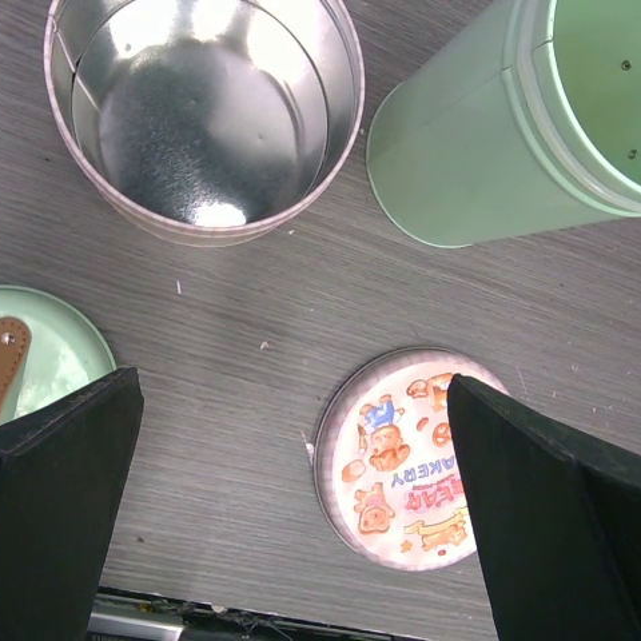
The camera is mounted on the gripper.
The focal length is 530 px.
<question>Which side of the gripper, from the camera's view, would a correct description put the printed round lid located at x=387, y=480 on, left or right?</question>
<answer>Right.</answer>
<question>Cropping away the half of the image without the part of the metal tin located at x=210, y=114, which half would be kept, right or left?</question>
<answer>Left.</answer>
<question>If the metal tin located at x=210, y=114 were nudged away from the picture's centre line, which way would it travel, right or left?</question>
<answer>Left.</answer>
